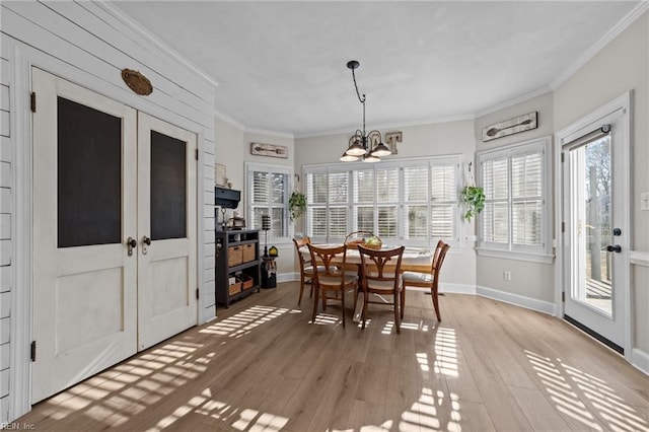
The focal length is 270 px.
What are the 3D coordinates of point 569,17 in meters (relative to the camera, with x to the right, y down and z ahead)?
(2.05, -1.66, 2.29)

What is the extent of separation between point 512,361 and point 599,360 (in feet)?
2.46

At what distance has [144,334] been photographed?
248 centimetres

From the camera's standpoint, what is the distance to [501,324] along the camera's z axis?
3.18m

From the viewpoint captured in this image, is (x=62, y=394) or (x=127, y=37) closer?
(x=62, y=394)

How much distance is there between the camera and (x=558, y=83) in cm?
332

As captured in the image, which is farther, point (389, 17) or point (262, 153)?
point (262, 153)

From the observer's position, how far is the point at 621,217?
243 centimetres

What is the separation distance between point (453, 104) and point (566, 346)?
10.6 ft

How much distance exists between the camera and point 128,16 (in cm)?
226

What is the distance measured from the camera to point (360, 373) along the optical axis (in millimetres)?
2154

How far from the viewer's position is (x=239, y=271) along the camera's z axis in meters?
4.26

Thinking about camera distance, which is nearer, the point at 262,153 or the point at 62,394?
the point at 62,394

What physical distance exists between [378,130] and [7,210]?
15.2 ft

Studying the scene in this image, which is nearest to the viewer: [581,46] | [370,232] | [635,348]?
[635,348]

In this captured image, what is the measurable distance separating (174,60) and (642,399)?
4714mm

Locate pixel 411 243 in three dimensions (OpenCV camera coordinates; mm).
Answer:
(1490, 479, 4719)

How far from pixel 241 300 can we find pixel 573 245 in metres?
4.31

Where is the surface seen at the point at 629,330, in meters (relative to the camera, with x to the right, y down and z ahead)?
(2.57, 0.96, 2.31)

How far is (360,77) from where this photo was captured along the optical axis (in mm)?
3254

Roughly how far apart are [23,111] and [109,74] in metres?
0.72

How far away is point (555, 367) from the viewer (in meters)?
2.23

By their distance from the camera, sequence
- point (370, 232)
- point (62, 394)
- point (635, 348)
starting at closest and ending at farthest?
point (62, 394) < point (635, 348) < point (370, 232)
